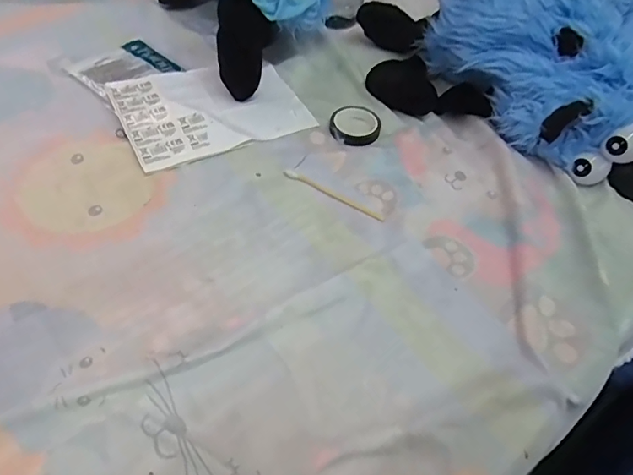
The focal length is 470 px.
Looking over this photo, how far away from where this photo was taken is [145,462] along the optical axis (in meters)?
0.265

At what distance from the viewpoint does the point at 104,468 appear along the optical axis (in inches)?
10.31

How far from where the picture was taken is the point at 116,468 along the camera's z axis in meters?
0.263

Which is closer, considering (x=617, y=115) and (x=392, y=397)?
(x=392, y=397)

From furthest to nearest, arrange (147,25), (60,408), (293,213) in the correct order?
(147,25) > (293,213) > (60,408)

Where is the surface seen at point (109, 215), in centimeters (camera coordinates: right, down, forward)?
(-16.3, -1.8, 37.2)

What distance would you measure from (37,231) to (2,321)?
0.075m

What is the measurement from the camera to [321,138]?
44.3 centimetres

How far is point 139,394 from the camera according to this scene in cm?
28.4

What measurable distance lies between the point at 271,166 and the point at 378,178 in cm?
9.5

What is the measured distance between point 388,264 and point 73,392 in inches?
8.78

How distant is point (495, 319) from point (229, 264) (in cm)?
19.8

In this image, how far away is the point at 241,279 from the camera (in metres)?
0.345

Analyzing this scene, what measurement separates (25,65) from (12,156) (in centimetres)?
14.0

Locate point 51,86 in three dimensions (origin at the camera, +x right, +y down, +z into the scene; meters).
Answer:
(-0.266, -0.151, 0.472)

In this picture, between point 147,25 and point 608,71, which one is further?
point 147,25

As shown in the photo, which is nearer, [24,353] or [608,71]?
[24,353]

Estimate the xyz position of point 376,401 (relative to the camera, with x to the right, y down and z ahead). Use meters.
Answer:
(0.038, 0.102, 0.294)

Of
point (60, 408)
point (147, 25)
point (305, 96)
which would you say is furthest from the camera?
point (147, 25)

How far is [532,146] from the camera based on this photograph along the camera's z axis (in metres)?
0.434

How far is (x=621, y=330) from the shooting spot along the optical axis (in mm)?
342

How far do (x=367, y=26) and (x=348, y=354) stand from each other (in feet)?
1.327

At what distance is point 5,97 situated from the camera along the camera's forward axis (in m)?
0.454
